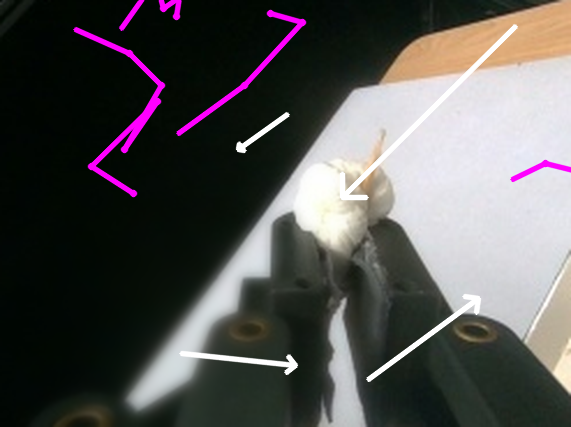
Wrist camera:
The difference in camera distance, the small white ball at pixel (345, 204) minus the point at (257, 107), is -847 mm.
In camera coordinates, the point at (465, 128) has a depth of 373 mm.
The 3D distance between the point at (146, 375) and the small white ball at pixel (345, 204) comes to 417 mm.
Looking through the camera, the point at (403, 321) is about 79 mm away.
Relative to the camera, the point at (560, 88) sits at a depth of 329 mm.
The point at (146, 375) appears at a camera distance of 465 mm.
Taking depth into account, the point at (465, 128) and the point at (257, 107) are 622 mm apart.
